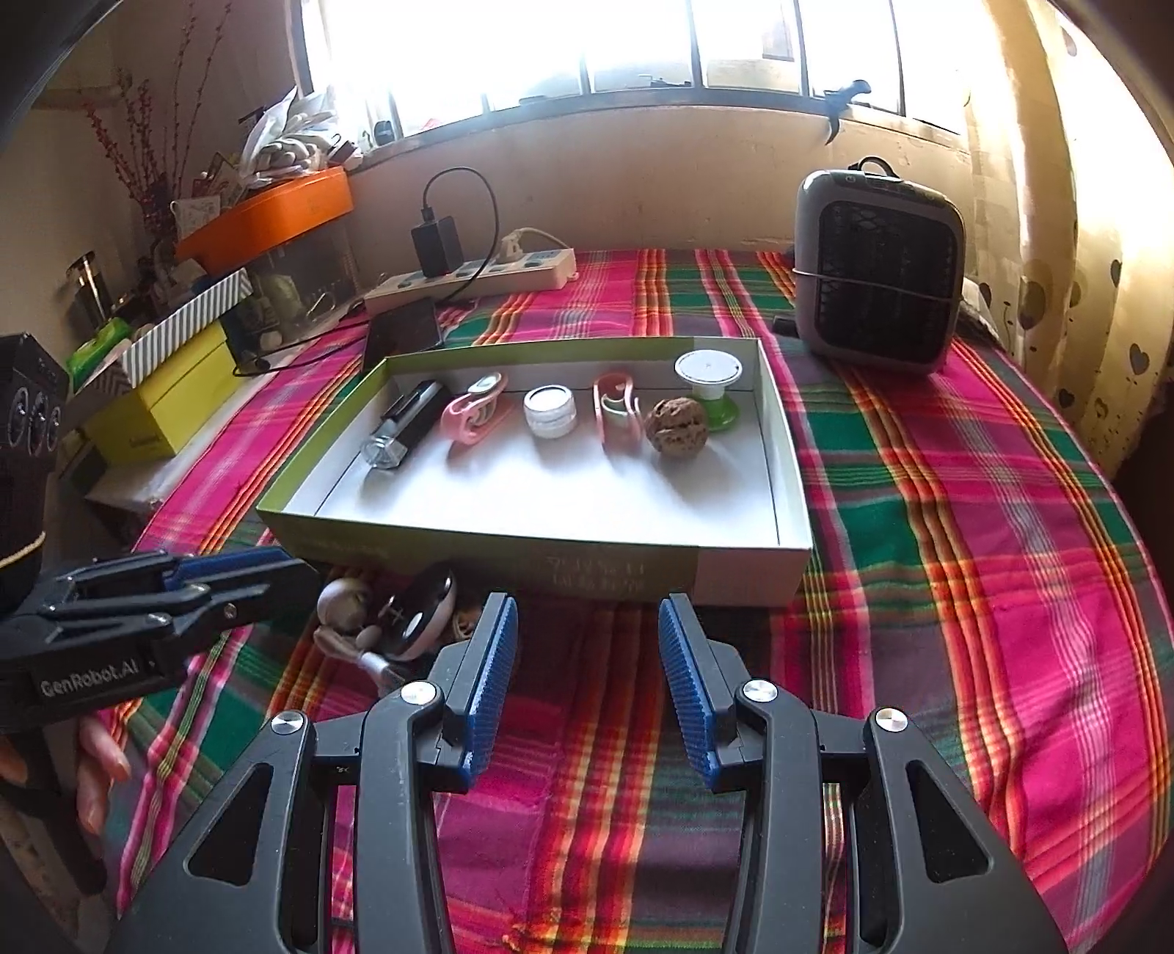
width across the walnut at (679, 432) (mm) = 29
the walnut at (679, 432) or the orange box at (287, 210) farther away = orange box
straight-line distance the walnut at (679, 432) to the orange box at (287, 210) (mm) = 551
